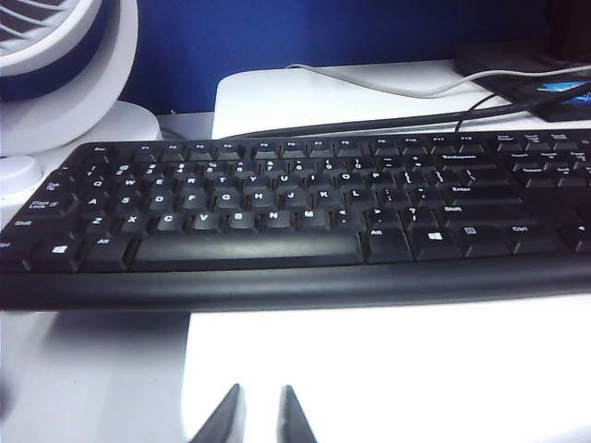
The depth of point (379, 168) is 25 centimetres.
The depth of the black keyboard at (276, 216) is 21 centimetres.
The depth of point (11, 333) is 24 centimetres.
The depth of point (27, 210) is 22 centimetres.
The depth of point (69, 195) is 23 centimetres.
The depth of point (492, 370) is 16 centimetres.
